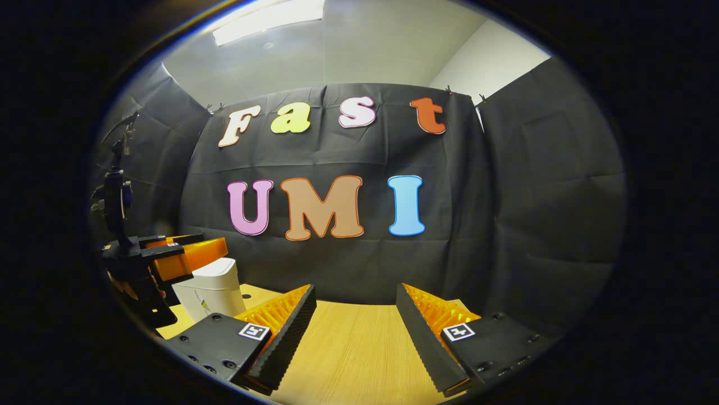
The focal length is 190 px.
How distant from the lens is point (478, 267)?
73.2 cm

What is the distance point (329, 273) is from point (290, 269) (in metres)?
0.194

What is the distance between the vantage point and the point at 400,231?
76.6 cm

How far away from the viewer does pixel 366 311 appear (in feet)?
2.251

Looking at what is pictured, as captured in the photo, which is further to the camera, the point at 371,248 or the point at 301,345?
the point at 371,248

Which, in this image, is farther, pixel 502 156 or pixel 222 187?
pixel 222 187

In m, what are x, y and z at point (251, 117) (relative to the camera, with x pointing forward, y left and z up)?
(0.858, 0.638, 0.732)

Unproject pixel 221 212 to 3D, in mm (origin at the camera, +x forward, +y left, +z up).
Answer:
(805, 708, 48)

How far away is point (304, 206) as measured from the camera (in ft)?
2.619

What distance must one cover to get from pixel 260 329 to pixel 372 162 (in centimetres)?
80.6

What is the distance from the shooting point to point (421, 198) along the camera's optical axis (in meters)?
0.764

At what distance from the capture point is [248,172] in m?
0.818

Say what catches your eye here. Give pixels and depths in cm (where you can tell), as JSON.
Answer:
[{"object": "white garbage bin", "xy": [212, 289]}, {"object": "wooden table", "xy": [354, 354], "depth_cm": 39.1}]

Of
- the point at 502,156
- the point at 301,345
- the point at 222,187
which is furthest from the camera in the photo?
the point at 222,187

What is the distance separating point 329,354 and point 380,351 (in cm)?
14.7

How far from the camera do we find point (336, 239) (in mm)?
794

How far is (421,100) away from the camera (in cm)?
81.5

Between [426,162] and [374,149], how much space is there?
0.815 ft
